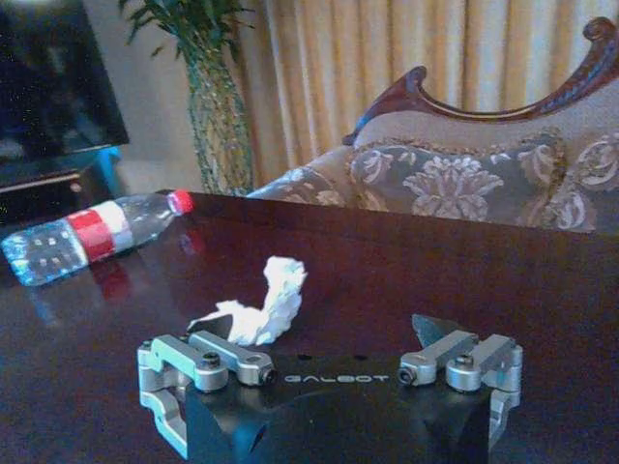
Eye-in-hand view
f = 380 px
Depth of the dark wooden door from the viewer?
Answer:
not found
In this picture, how far from the camera is the red label?
Answer:
roughly 1.4 feet
